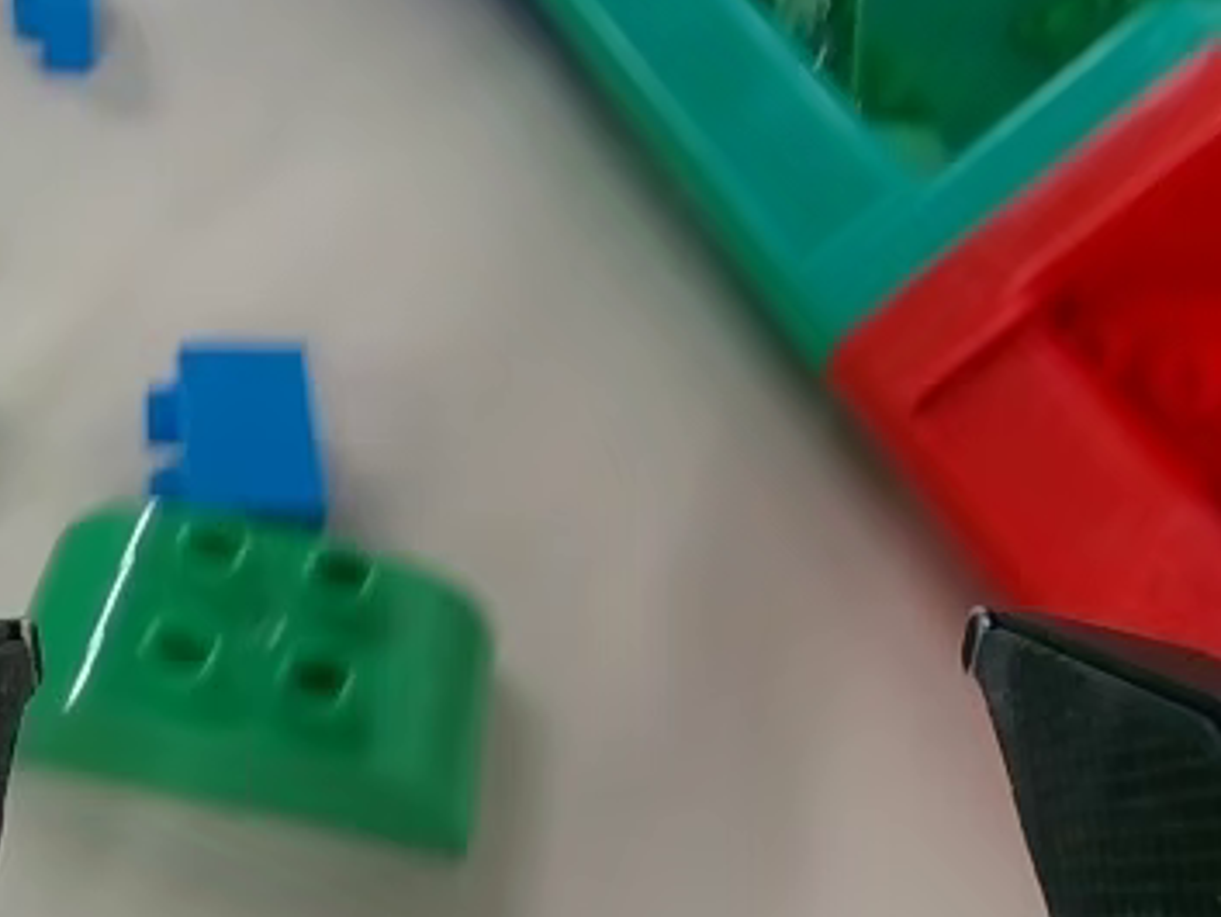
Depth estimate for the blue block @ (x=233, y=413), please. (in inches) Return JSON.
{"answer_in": 7.9}

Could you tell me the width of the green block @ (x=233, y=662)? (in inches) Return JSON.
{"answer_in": 1.4}

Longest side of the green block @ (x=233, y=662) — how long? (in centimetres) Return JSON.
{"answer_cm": 5.9}

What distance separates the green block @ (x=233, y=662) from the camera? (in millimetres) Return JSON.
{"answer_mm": 168}

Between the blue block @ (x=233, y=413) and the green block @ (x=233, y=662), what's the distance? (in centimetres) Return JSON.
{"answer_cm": 4.8}

